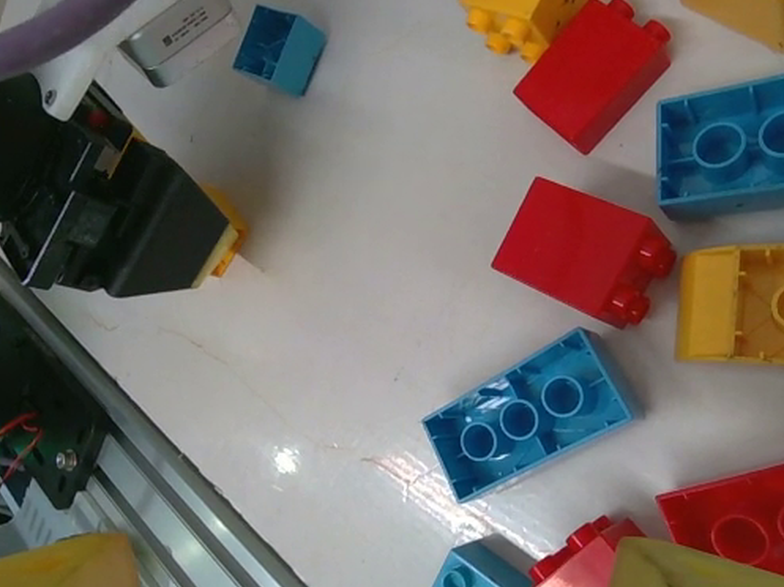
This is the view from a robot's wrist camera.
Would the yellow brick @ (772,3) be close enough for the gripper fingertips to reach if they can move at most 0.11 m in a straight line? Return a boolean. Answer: false
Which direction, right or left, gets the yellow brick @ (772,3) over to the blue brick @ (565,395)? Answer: left
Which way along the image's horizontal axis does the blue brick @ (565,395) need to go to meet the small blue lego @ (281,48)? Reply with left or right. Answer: left
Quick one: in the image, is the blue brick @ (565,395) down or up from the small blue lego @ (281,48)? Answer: down
